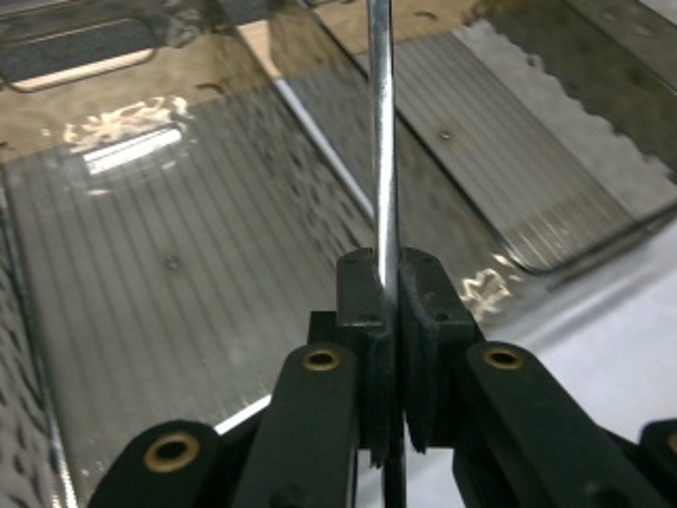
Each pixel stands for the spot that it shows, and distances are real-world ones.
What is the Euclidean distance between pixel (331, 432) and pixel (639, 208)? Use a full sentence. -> The straight-line distance between pixel (331, 432) and pixel (639, 208) is 30.0cm.
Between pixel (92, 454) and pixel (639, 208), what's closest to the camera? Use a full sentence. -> Looking at pixel (92, 454) and pixel (639, 208), what sits nearer the lens is pixel (92, 454).
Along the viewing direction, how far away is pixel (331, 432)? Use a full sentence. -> From where the picture was taken, pixel (331, 432) is about 5.6cm away.
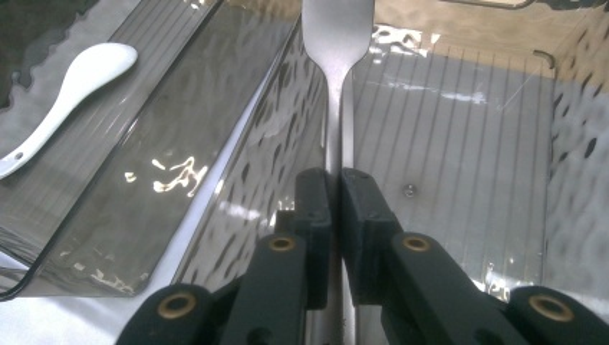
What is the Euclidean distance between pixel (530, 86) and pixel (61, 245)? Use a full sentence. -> The straight-line distance between pixel (530, 86) and pixel (61, 245) is 27.3cm.
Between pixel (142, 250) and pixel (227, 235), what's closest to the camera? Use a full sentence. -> Looking at pixel (142, 250) and pixel (227, 235), what sits nearer the lens is pixel (227, 235).
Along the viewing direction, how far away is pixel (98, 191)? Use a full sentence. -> From where the picture was taken, pixel (98, 191) is about 12.9cm away.
